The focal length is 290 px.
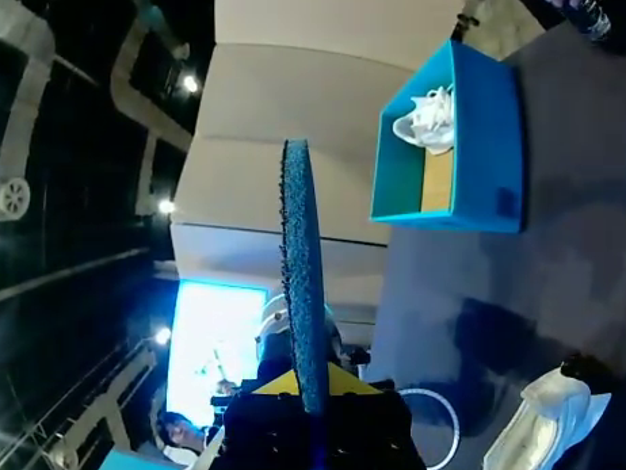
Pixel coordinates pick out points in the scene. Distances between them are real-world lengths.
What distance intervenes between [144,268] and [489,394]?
5787 millimetres

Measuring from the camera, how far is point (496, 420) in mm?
307

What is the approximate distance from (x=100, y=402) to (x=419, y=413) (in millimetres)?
5605

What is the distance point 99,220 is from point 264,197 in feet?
11.661

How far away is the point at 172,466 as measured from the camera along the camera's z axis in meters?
1.798

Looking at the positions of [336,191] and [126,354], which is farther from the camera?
[126,354]

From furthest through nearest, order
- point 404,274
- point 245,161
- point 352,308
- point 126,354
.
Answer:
point 126,354 → point 352,308 → point 245,161 → point 404,274

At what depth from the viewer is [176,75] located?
4269 mm

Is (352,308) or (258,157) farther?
(352,308)

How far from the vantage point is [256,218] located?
1.814 meters

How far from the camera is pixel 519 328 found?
1.064ft

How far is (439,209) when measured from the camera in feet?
2.028

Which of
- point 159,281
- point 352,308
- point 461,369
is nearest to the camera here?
point 461,369

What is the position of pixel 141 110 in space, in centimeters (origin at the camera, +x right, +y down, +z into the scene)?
(-286.9, -216.3, 385.2)

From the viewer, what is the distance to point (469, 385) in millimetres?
404

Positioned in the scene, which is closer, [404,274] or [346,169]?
[404,274]

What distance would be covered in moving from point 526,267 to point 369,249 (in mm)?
1570

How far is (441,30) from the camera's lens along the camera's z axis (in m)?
1.570

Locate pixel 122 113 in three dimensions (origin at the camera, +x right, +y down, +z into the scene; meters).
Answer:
(-3.005, -2.008, 3.495)

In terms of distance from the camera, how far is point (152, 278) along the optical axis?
16.735 ft

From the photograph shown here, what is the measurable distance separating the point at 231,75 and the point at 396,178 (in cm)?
180.7

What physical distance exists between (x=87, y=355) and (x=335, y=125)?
505.3 centimetres

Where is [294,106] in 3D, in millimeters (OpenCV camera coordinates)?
(-136, -946, 1941)
